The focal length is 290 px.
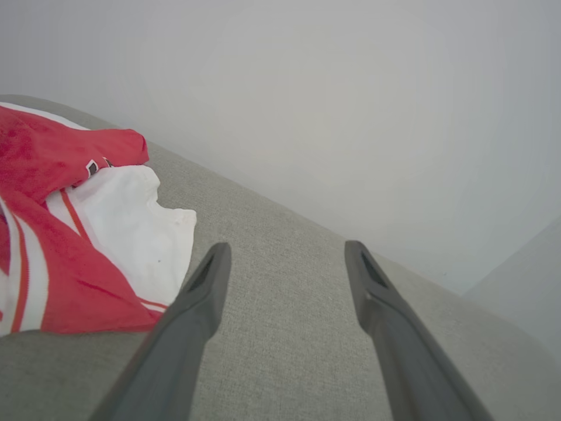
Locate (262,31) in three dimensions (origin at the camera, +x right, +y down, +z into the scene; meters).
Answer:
(-0.029, -0.281, 0.437)

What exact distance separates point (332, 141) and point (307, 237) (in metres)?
0.260

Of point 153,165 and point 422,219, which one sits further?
point 422,219

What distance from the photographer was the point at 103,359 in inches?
6.68

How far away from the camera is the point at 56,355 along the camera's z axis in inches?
6.38

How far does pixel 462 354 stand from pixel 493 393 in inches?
1.70

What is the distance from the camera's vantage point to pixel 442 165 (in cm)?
56.6

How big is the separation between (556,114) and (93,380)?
0.778m

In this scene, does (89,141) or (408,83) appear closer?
(89,141)

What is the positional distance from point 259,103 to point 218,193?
0.234 m

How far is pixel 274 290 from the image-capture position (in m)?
0.259

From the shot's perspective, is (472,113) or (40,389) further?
(472,113)

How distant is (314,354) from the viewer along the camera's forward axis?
22.7 centimetres

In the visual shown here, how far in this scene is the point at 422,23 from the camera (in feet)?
1.417

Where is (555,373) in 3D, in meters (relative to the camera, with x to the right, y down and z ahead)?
(0.384, 0.230, 0.369)

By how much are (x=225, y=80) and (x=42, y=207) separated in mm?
374

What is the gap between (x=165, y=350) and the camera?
64 mm

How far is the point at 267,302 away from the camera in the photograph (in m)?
0.246

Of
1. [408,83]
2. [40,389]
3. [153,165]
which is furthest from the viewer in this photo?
[408,83]

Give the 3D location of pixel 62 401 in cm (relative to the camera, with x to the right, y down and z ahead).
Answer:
(-11.3, 9.9, 14.8)

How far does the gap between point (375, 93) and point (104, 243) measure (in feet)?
1.536

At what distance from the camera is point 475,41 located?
445mm

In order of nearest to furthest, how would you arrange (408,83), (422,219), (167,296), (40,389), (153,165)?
(40,389), (167,296), (153,165), (408,83), (422,219)
